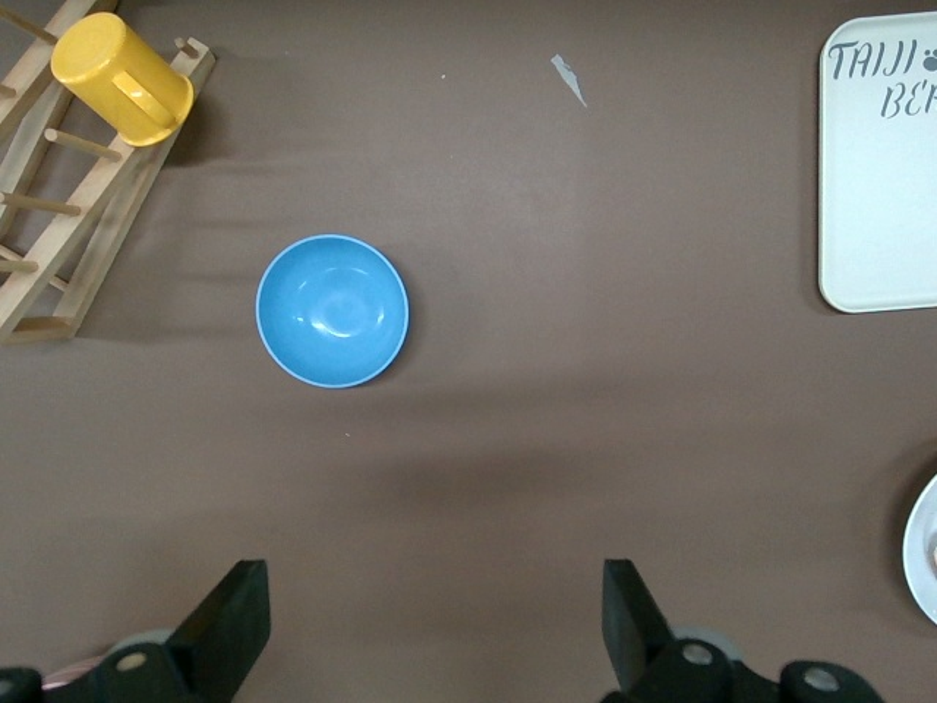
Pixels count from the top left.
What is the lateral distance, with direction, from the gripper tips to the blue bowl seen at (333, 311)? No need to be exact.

left by 12 centimeters

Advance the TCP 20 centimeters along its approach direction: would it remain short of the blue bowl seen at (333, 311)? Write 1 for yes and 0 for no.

1

